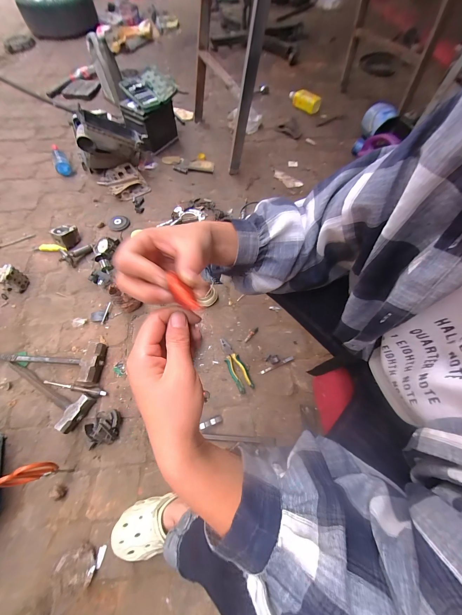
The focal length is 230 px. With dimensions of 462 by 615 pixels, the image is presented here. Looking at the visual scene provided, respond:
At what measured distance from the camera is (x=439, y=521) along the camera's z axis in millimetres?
173

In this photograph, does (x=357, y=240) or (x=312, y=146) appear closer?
(x=357, y=240)

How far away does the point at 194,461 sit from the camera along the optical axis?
7.35 inches

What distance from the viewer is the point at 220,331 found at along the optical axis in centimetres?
82.8

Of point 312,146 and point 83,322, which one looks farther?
point 312,146

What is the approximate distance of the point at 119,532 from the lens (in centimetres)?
54.9

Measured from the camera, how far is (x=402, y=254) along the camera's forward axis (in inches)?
10.47

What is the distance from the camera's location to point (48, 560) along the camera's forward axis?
0.563m

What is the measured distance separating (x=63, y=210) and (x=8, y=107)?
0.742 meters

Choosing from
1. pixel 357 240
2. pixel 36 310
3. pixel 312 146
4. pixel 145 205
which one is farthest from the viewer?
pixel 312 146

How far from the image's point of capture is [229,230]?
30.3cm

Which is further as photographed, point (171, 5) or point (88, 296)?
point (171, 5)

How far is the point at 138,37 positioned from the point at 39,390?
6.055 feet

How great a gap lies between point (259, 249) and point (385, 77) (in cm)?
214.6

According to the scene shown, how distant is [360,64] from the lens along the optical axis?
1.535 meters

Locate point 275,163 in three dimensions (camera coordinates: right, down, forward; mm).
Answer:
(229, -744, 1197)

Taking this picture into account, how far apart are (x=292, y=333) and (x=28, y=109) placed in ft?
5.564

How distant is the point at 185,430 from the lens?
7.38 inches

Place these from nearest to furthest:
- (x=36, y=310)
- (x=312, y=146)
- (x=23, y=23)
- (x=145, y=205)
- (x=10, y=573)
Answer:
(x=10, y=573) → (x=36, y=310) → (x=145, y=205) → (x=312, y=146) → (x=23, y=23)

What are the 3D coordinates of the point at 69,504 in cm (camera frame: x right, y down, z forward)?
(-41.8, 51.1, 60.0)

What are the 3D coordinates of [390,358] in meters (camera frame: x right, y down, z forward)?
(0.217, 0.069, 0.314)

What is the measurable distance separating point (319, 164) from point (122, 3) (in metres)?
1.494

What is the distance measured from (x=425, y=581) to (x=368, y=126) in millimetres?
1805
